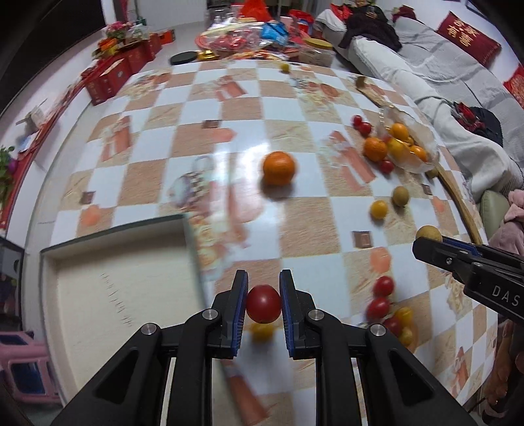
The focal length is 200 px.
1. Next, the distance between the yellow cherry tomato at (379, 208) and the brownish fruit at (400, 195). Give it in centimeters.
5cm.
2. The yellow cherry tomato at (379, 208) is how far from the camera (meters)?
0.20m.
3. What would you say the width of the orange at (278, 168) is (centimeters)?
4cm.
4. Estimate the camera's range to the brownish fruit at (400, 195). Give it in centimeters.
21cm.
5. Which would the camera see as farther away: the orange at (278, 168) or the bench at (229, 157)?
The bench.
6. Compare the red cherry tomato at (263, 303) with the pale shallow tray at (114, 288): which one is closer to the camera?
The red cherry tomato.
